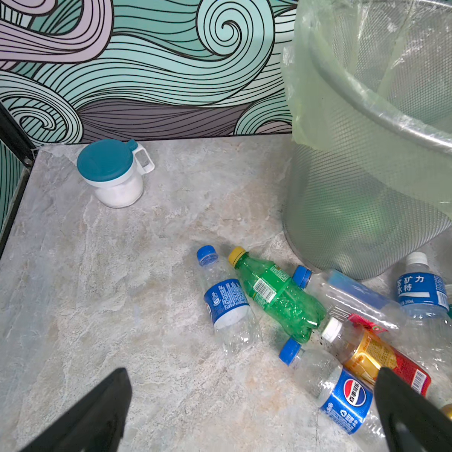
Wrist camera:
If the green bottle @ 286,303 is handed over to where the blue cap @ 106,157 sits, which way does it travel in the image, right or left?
left
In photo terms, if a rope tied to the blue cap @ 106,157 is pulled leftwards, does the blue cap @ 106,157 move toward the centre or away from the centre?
away from the centre
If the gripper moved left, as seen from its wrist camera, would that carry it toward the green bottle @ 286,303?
no
